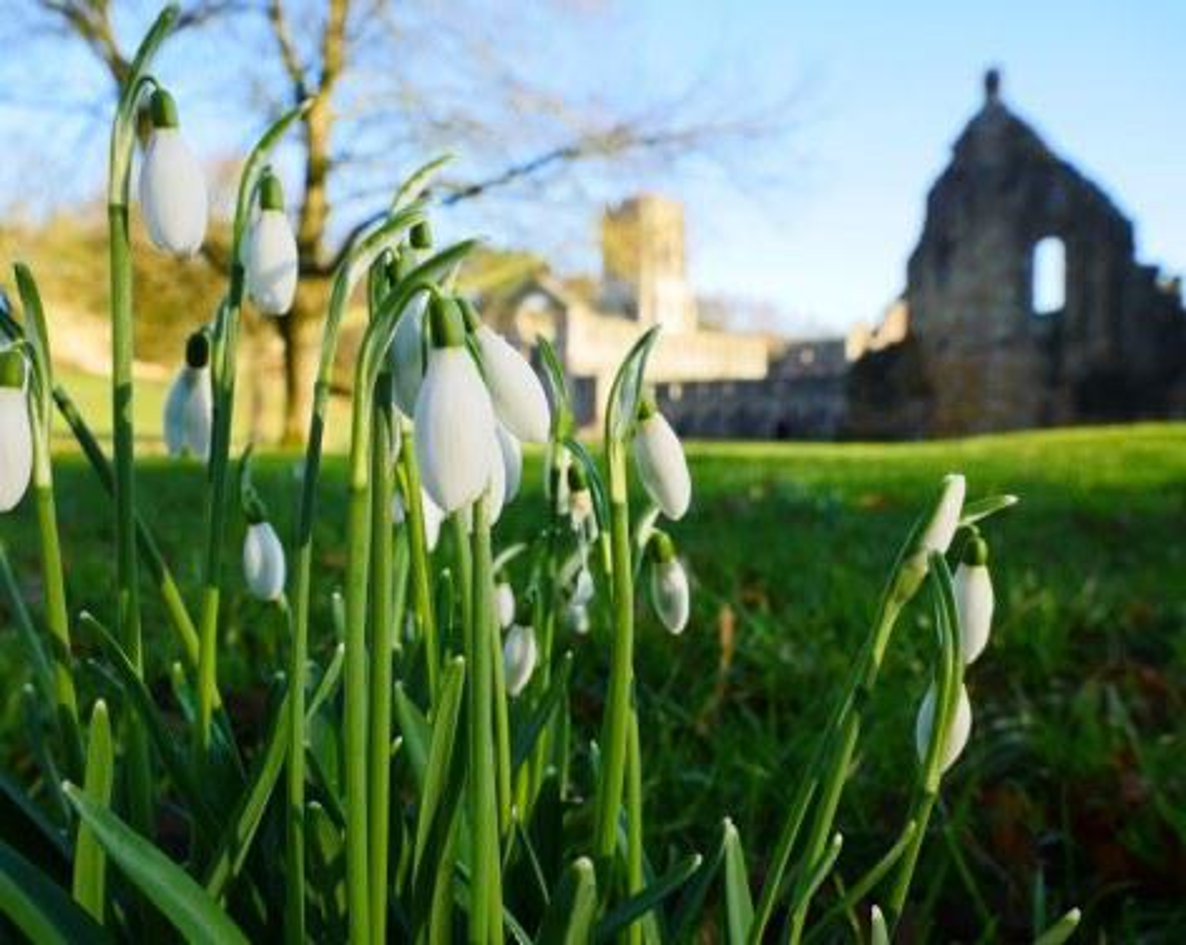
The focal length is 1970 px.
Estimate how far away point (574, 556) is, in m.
0.358
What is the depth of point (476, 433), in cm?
24.2
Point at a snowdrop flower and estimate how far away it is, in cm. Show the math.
Pixel: (453, 415)
Opposite edges: (446, 300), (458, 508)
Apparent size = sqrt((458 - 446)**2 + (508 - 300)**2) = 208 px
True size ~ 2.6 cm
Depth = focal length * true size / apparent size = 1970 * 2.6 / 208 = 24.6 cm
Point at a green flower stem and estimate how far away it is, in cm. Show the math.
Pixel: (227, 420)
Opposite edges: (202, 752), (292, 109)
Apparent size = sqrt((292 - 202)**2 + (752 - 109)**2) = 649 px
True size ~ 9.7 cm
Depth = focal length * true size / apparent size = 1970 * 9.7 / 649 = 29.4 cm
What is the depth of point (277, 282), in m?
0.286
